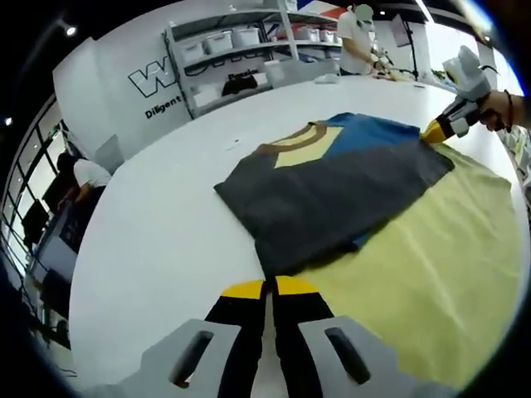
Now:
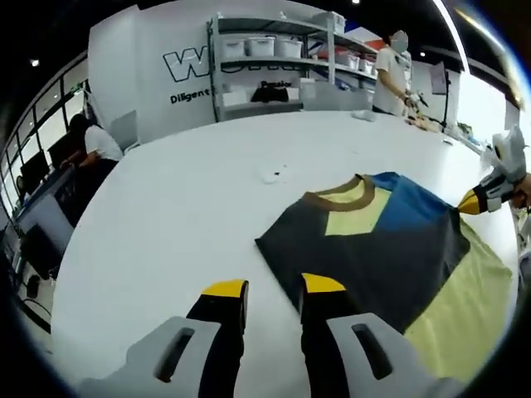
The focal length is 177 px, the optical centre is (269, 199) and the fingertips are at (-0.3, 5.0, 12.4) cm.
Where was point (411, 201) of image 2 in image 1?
[366, 130]
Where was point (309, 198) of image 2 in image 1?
[262, 148]
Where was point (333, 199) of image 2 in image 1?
[283, 144]
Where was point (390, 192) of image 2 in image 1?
[342, 128]
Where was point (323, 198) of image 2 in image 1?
[274, 145]
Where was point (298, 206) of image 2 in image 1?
[250, 156]
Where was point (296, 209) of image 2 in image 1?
[248, 158]
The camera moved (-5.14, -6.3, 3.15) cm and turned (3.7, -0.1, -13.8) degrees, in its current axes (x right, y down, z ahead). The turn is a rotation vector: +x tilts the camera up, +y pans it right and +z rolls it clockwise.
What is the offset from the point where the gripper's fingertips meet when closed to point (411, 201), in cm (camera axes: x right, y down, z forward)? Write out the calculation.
Match in image 1: (366, 130)
Lens distortion: too large to triangulate
Depth ≈ 22.9 cm
Right of the camera ≈ 24.1 cm
Down from the camera ≈ 0.3 cm
Offset = (right, down, depth) − fingertips = (24.1, 0.3, 22.9) − (-0.3, 5.0, 12.4) = (24.4, -4.7, 10.5) cm
Between the fingers? no
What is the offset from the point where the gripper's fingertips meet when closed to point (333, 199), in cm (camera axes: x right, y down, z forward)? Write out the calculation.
Match in image 1: (283, 144)
Lens distortion: small
Without the rotation = (283, 144) rotated by (-3.7, 0.1, 13.8) degrees = (294, 161)
Parallax in x = 294 − 333 = -39 px
Pixels from centre = 294 − 269 = 25 px
Depth = (focal length × move right − pixels from centre × move ahead) ÷ parallax = (177 × (-5.14) − 25 × 3.15) ÷ (-39) = (-909.78 − 78.75) ÷ (-39) = -988.53 ÷ (-39) = 25.3 cm
Right of the camera ≈ 9.6 cm
Down from the camera ≈ 0.0 cm
Offset = (right, down, depth) − fingertips = (9.6, 0.0, 25.3) − (-0.3, 5.0, 12.4) = (9.9, -5.0, 12.9) cm
Between the fingers? no
